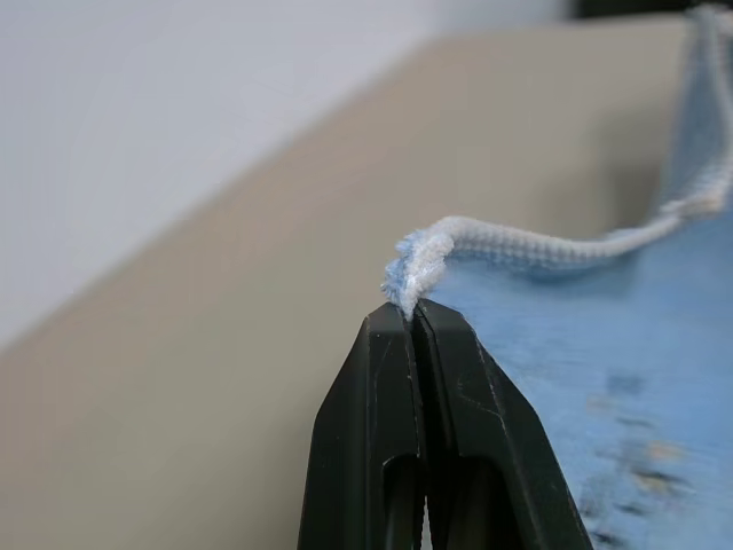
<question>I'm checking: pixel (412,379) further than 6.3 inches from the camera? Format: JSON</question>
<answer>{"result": false}</answer>
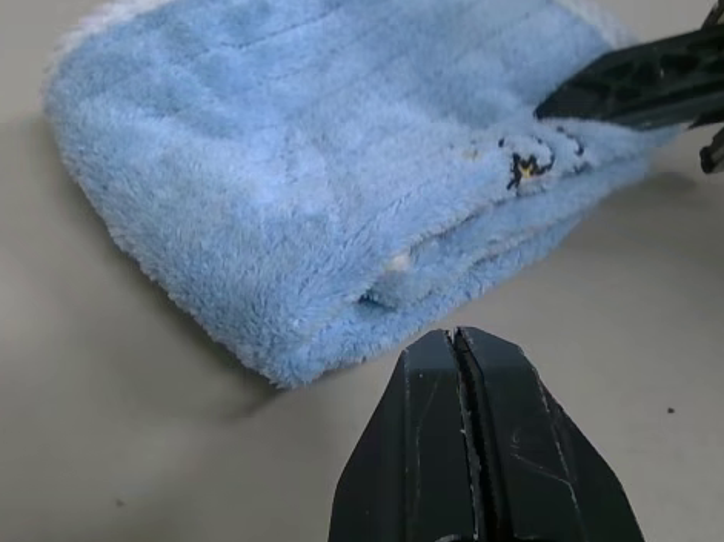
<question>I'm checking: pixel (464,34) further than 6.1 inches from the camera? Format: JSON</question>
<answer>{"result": true}</answer>
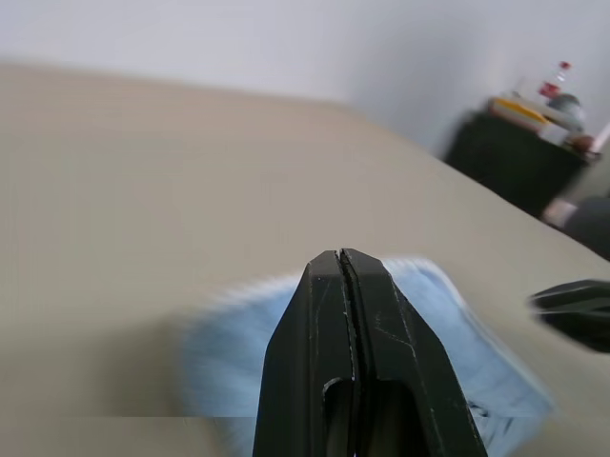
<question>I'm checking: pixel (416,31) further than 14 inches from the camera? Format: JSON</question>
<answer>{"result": true}</answer>
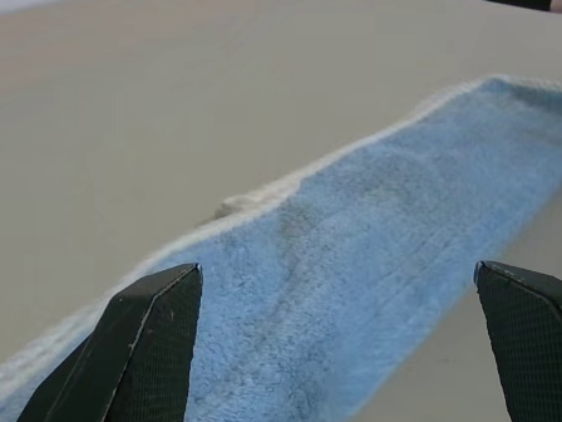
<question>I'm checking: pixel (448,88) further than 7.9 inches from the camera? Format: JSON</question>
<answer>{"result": true}</answer>
